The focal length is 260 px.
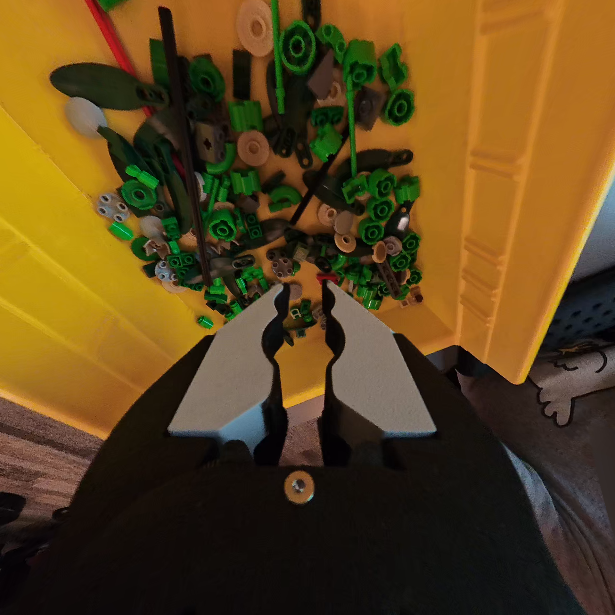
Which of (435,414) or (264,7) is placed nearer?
(435,414)

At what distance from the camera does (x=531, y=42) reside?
0.08 meters

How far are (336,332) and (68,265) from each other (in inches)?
5.02

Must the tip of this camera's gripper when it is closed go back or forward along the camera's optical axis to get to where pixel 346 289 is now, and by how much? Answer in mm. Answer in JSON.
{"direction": "forward", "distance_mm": 65}

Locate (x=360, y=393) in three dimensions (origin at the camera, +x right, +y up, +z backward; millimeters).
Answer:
(15, -24, -73)

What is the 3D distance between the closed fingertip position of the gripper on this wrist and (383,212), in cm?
7.2

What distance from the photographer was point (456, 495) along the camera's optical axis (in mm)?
52

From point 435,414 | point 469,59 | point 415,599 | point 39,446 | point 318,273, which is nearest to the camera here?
point 415,599

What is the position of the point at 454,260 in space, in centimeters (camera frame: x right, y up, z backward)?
(9.5, 3.1, -16.8)

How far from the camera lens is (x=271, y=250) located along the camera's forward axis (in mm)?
179

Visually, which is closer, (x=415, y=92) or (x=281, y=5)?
(x=281, y=5)

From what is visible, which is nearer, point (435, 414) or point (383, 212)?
point (435, 414)

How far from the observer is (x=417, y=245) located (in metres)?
0.19

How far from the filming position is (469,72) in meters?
0.10

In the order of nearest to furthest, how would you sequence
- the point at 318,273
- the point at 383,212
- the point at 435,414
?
the point at 435,414
the point at 383,212
the point at 318,273

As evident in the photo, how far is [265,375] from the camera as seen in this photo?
0.08m

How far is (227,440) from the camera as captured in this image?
0.06 meters

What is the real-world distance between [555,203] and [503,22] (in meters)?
0.06

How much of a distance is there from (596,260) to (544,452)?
21.7cm

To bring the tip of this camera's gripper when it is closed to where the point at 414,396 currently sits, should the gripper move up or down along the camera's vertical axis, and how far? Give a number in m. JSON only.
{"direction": "down", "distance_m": 0.039}

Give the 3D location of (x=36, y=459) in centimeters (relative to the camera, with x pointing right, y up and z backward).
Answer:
(-154.8, -86.9, -147.3)

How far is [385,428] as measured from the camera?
0.06 metres

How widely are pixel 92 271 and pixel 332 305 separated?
4.81 inches

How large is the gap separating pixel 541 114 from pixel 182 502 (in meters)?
0.15

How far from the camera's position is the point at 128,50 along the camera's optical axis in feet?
0.36

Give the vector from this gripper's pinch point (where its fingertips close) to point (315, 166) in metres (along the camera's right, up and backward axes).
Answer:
(0.006, 0.070, -0.001)

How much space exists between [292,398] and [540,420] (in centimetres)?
31.9
